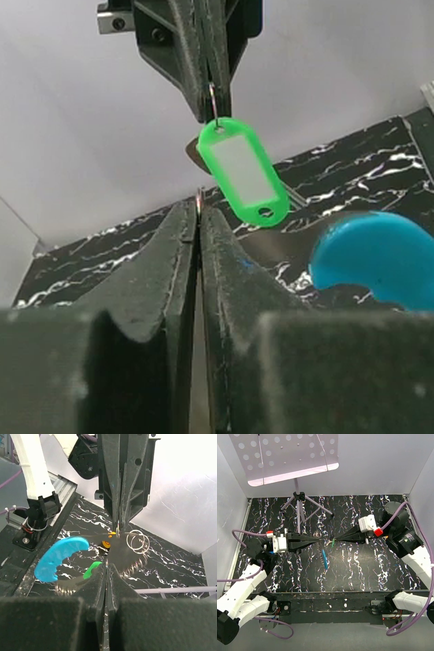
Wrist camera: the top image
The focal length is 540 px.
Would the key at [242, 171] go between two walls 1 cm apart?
Nope
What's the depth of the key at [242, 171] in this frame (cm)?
~19 cm
